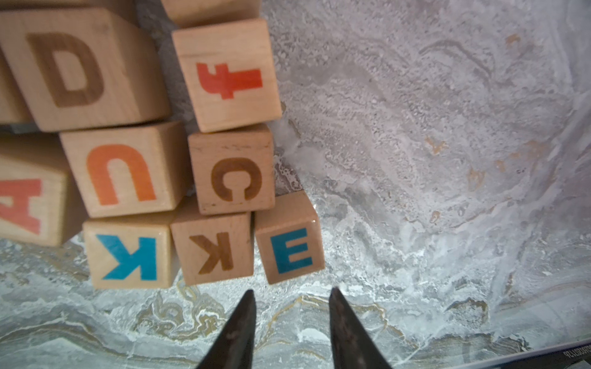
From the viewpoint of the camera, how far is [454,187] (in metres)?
0.137

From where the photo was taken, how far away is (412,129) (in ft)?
0.389

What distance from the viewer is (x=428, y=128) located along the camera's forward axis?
0.120 meters

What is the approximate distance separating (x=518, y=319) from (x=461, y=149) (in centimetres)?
19.8

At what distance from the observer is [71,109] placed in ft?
0.209

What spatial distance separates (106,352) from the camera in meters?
0.131

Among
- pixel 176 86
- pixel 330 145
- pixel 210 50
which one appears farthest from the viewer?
pixel 330 145

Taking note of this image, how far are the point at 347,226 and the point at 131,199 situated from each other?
11.1cm

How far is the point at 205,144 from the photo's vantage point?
0.242 feet

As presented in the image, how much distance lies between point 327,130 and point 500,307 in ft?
0.759

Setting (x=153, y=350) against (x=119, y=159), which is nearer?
(x=119, y=159)

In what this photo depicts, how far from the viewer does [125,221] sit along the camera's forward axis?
0.258 feet

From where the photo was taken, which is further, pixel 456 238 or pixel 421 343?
pixel 421 343

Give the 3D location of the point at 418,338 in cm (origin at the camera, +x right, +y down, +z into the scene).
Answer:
(11.1, 13.0, 18.3)

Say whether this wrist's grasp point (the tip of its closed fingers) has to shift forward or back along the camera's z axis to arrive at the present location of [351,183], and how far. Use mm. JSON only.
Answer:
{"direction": "forward", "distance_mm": 27}

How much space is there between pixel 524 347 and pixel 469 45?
0.297 metres

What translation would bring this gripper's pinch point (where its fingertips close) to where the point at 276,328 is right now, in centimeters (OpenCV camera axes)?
(-1.2, 4.9, 5.4)

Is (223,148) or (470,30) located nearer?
(223,148)

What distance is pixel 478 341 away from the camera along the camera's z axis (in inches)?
7.90

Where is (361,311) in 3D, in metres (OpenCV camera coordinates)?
(0.052, 0.093, 0.159)

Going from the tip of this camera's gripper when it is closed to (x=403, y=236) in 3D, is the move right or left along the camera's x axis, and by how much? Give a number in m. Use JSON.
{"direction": "right", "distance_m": 0.075}

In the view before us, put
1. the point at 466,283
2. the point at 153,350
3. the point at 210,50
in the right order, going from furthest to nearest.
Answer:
the point at 466,283, the point at 153,350, the point at 210,50

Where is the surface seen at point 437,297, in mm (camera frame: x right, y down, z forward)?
(118, 88, 169)

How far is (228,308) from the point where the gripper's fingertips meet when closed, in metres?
0.066

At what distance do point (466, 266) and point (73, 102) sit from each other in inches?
9.58

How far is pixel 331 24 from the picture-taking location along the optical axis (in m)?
0.095

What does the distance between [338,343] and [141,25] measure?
0.453 ft
